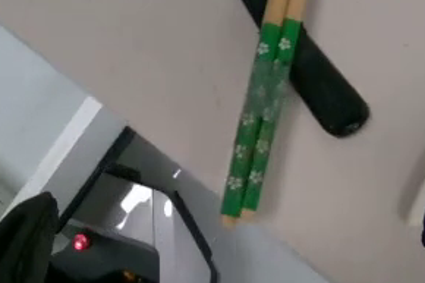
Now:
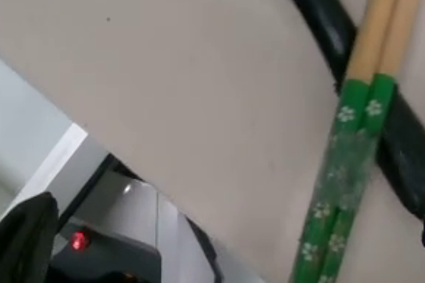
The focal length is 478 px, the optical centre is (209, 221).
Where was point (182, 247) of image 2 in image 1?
[178, 243]
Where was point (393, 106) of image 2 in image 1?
[301, 43]
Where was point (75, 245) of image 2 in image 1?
[77, 246]
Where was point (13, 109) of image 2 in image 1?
[17, 116]
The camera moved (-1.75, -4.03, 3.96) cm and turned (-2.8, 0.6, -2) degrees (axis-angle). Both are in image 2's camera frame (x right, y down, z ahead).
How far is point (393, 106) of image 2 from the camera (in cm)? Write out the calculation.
Match in image 1: (301, 43)
Lens distortion: small
With the camera's turn undone = (301, 43) rotated by (2.8, -0.6, 2) degrees = (304, 20)
Disparity in x = 304 - 393 = -89 px
Pixels from centre = 304 - 209 = 95 px
Depth = (focal length · move right - pixels from centre · move ahead) / disparity = (478 · (-1.75) - 95 · 3.96) / (-89) = (-836.5 - 376.2) / (-89) = -1212.7 / (-89) = 13.6 cm
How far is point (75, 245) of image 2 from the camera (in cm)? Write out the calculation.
Match in image 1: (77, 246)
Lens distortion: small
With the camera's turn undone = (77, 246) rotated by (2.8, -0.6, 2) degrees = (71, 218)
Disparity in y = 218 - 245 = -27 px
Pixels from centre = 218 - 221 = -3 px
Depth = (focal length · move down - pixels from centre · move ahead) / disparity = (478 · (-4.03) - (-3) · 3.96) / (-27) = (-1926.34 - (-11.88)) / (-27) = -1914.46 / (-27) = 70.9 cm
